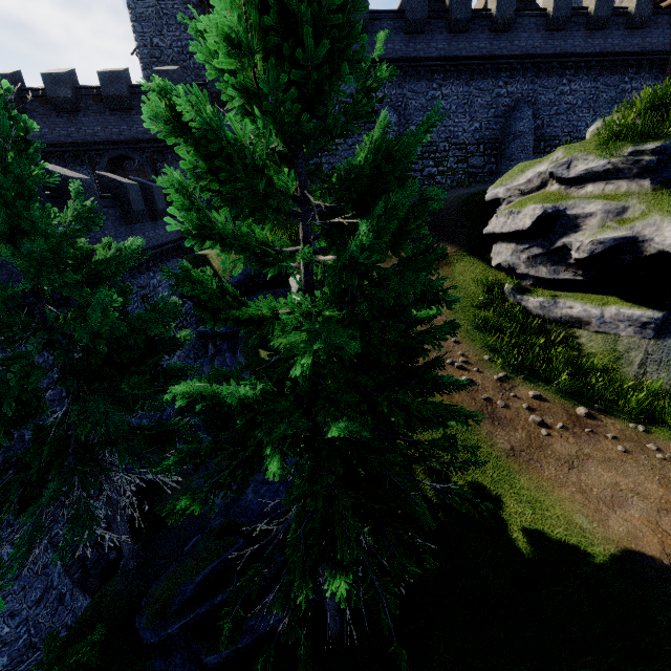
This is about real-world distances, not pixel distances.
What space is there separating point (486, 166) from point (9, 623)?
34.4 metres

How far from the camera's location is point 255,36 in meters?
3.27

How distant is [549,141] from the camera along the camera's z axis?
26500mm

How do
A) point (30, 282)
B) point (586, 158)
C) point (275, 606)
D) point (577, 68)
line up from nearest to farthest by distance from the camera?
point (275, 606) → point (30, 282) → point (586, 158) → point (577, 68)

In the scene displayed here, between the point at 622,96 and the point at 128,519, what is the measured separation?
42.0 m

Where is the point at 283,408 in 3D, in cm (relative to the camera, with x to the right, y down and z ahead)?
(-62, 88, 404)

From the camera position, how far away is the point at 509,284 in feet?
44.8

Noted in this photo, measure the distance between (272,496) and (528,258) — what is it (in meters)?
12.3

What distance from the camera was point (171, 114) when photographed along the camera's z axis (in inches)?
133

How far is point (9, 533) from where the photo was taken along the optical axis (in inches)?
352

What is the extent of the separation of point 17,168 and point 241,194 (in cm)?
468

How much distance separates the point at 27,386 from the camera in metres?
6.88

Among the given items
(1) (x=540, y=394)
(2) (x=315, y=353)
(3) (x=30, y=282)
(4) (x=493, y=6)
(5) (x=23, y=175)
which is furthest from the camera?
(4) (x=493, y=6)

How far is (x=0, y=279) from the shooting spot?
8984 mm

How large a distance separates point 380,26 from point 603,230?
70.8 ft

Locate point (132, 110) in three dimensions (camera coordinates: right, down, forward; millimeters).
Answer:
(-12226, -13553, 20219)

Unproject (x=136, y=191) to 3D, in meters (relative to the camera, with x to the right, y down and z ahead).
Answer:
(-9.52, -6.91, 16.08)

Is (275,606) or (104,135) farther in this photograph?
(104,135)

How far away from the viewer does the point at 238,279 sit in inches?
571

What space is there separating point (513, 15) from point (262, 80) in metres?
29.6

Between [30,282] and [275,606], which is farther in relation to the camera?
[30,282]

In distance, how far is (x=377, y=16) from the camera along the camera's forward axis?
2198 centimetres

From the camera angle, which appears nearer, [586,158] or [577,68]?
[586,158]
